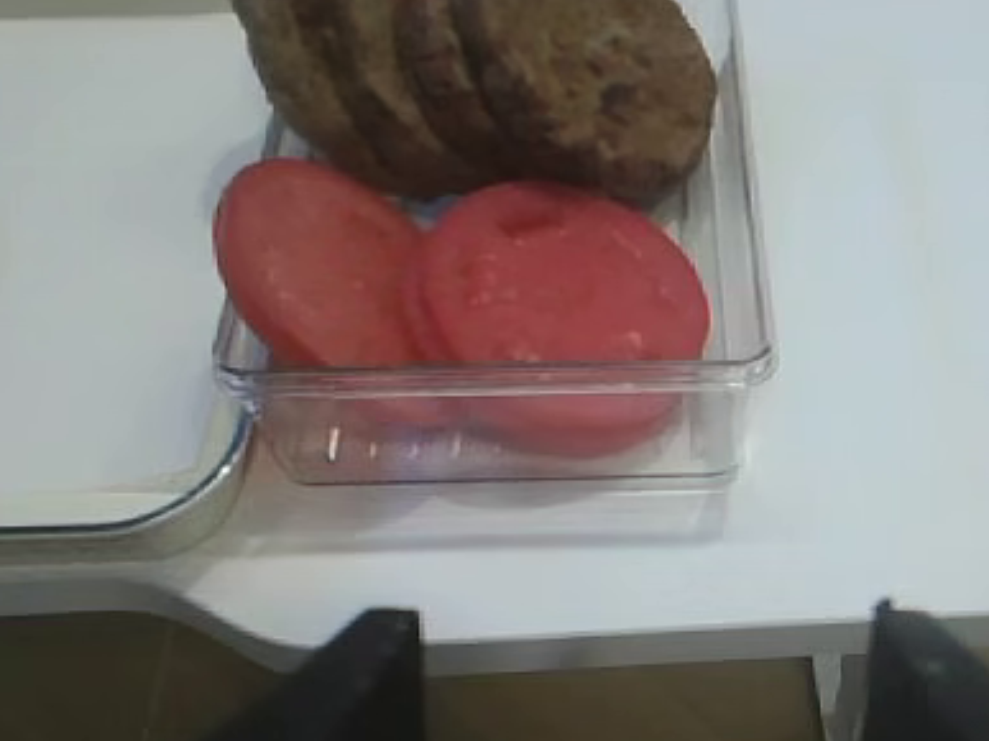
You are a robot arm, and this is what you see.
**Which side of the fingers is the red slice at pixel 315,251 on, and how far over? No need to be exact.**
The left-right offset of the red slice at pixel 315,251 with respect to the end effector is 8 centimetres to the left.

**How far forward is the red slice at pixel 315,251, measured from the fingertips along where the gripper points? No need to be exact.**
Ignoring sideways offset, the red slice at pixel 315,251 is ahead of the fingertips along the tool axis by 20 centimetres.

